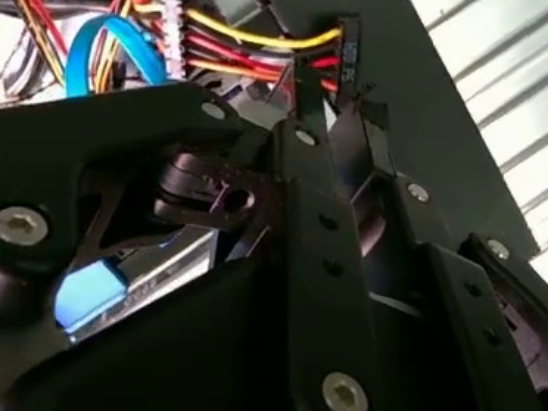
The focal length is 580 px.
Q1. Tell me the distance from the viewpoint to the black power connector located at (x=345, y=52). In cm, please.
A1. approximately 16.6 centimetres

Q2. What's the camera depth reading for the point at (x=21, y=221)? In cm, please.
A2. approximately 7.1 centimetres

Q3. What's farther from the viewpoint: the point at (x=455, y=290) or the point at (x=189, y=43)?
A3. the point at (x=189, y=43)

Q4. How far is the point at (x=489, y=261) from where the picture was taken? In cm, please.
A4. approximately 11.6 centimetres

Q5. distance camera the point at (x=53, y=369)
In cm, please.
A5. approximately 6.3 centimetres

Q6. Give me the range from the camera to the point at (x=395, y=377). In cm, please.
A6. approximately 8.1 centimetres

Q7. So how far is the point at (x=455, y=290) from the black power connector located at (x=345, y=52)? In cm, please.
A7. approximately 9.5 centimetres

